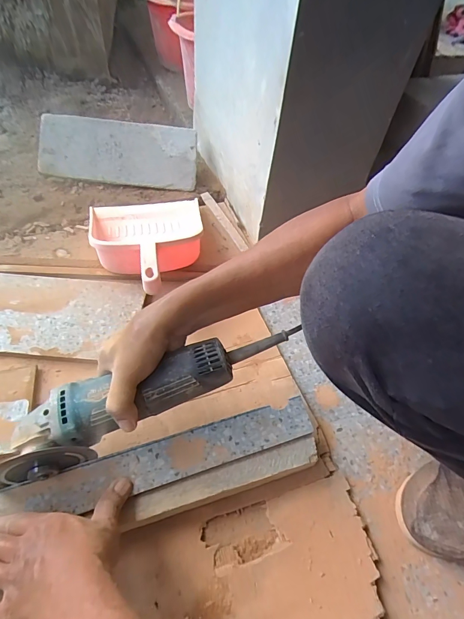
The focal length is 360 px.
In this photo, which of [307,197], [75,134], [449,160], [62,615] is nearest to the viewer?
[62,615]

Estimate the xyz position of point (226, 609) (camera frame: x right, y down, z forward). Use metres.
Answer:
(-0.005, 0.311, 0.372)

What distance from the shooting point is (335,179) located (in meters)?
0.674

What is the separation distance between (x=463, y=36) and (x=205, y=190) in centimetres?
84.5

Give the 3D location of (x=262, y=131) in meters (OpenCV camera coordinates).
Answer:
(0.051, -0.296, 0.596)

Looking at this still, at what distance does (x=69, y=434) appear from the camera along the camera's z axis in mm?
372

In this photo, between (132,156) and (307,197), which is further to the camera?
(132,156)

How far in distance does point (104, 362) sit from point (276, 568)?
0.971ft

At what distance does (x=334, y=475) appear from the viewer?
461 millimetres

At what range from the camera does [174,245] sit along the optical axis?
592 millimetres

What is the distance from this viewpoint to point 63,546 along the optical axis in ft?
0.931

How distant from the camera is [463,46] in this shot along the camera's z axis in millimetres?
966

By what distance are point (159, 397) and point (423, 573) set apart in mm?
361

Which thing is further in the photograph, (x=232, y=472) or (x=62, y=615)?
(x=232, y=472)

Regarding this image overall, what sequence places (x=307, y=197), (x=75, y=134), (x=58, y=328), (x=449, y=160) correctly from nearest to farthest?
(x=449, y=160), (x=58, y=328), (x=307, y=197), (x=75, y=134)

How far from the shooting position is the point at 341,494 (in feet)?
1.456

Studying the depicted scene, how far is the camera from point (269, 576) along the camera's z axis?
389 millimetres

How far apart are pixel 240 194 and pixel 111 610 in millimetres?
667

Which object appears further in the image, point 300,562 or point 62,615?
point 300,562

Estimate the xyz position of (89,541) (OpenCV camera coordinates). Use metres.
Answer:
(-0.114, 0.185, 0.286)

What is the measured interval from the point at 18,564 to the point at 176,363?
0.216 meters

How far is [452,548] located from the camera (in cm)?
39.3

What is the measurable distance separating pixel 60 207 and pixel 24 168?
0.598 feet
